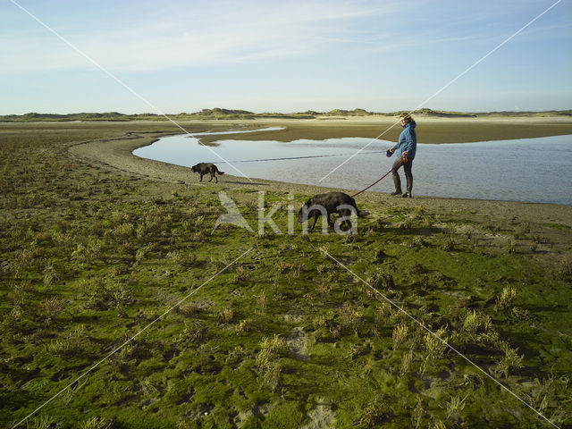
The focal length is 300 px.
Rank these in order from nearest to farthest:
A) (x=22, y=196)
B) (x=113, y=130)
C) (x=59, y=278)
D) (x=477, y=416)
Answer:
(x=477, y=416) < (x=59, y=278) < (x=22, y=196) < (x=113, y=130)

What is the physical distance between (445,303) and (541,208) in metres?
10.0

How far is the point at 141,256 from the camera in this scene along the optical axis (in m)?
9.07

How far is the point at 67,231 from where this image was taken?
1114 centimetres

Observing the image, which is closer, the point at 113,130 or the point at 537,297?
the point at 537,297

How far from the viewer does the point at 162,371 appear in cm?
493

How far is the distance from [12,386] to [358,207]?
38.3 ft

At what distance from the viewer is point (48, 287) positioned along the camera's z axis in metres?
7.48

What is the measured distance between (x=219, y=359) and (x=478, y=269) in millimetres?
6729

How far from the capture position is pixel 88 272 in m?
8.27

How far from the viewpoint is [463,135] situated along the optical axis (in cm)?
4669

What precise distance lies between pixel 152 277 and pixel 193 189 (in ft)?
36.1

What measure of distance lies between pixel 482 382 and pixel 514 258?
4941 mm

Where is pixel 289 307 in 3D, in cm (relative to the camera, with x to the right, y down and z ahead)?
(7, 208, 663)

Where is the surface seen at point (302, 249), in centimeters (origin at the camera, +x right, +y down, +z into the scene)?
(52, 112, 938)

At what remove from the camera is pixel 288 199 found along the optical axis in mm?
15109

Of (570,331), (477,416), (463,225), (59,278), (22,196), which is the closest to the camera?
(477,416)

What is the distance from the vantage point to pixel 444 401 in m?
4.25

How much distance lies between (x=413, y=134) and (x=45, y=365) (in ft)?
43.5

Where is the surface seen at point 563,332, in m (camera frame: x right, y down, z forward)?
(5.12, 2.18, 5.45)

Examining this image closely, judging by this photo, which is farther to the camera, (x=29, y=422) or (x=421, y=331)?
(x=421, y=331)

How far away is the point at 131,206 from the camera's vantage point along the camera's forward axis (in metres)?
14.8
